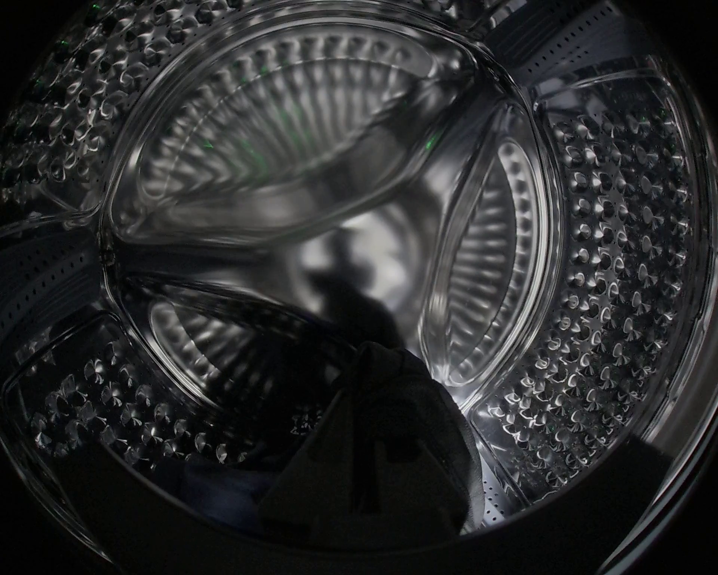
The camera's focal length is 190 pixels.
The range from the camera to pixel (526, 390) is 18.2 centimetres.
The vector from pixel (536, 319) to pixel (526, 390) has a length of 9.3 centimetres.
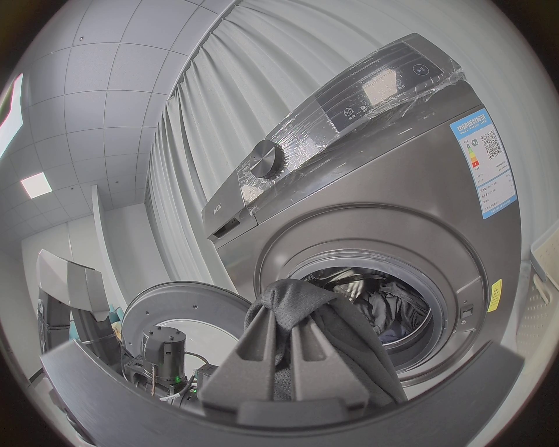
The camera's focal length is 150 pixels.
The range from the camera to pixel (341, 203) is 18.4 centimetres.
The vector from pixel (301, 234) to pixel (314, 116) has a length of 17.3 centimetres.
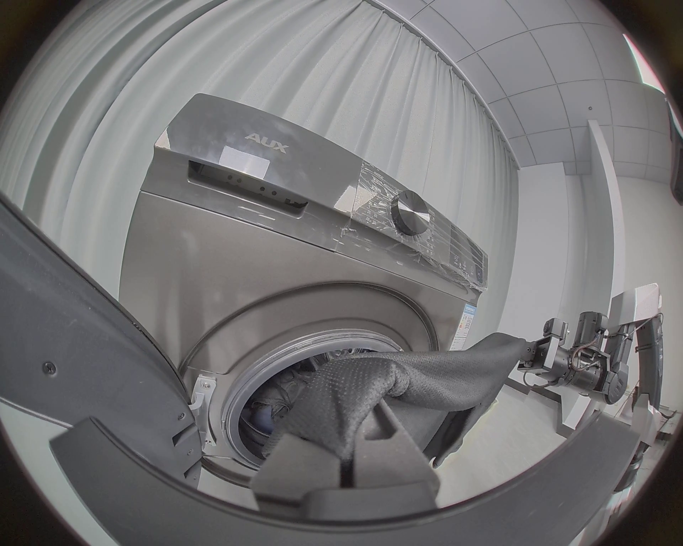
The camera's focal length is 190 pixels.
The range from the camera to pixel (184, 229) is 13.8 centimetres.
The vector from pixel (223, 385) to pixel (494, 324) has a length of 238.5 centimetres.
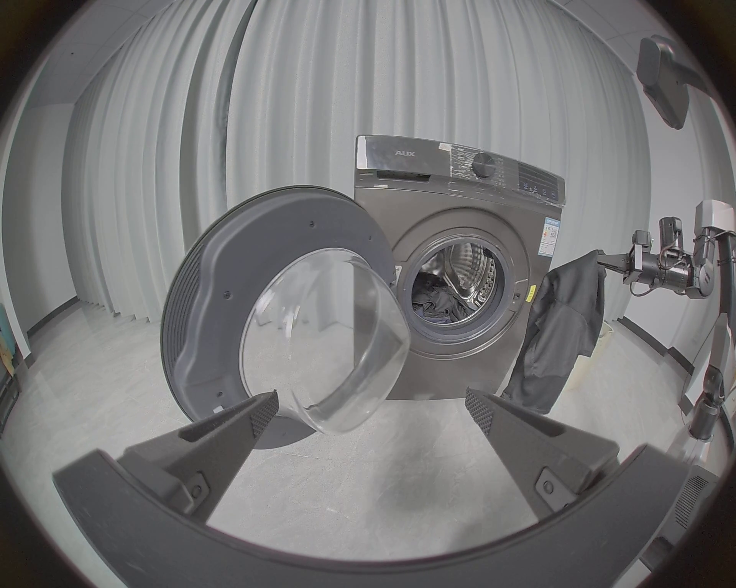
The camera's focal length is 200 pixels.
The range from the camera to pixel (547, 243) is 44.5 centimetres.
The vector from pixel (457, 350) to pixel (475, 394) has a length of 57.7 centimetres.
